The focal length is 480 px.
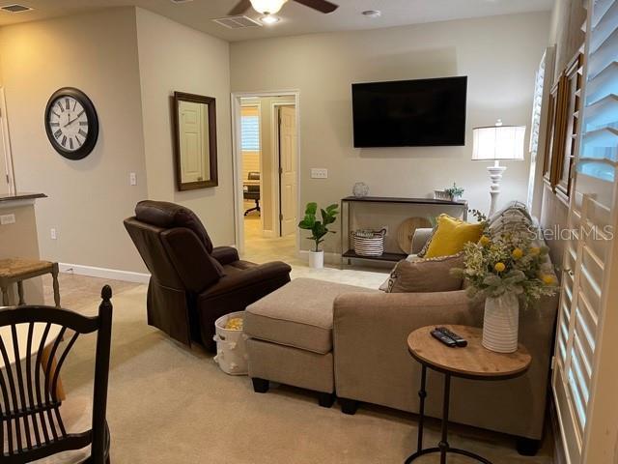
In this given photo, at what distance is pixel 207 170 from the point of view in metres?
5.74

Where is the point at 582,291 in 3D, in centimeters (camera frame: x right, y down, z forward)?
(80, 17, 139)

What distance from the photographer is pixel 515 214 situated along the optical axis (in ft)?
9.95

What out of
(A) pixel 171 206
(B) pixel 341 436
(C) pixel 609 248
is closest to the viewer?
(C) pixel 609 248

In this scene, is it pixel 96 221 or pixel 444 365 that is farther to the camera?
pixel 96 221

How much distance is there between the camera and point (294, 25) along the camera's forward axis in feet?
17.1

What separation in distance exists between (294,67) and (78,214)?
2998 millimetres

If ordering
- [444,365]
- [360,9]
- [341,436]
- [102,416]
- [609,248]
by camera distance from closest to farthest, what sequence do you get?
[609,248] < [102,416] < [444,365] < [341,436] < [360,9]

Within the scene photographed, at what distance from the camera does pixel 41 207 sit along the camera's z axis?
5.46 m

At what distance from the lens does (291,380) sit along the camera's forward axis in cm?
266

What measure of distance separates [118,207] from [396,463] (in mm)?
3956

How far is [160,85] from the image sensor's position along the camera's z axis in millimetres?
4938

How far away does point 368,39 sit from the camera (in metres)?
5.35

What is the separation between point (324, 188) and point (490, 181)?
6.24 ft

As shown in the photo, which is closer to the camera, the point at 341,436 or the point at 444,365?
the point at 444,365

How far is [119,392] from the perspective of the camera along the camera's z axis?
2.78 metres

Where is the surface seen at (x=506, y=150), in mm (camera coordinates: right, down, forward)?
(1798, -743, 4336)

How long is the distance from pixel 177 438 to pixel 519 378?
165 cm

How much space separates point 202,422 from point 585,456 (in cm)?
183

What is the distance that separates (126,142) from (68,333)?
2103 mm

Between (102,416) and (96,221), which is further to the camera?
(96,221)

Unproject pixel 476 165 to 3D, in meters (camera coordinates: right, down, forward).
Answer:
(1.80, -0.71, 5.12)

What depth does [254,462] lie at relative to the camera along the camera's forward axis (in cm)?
216
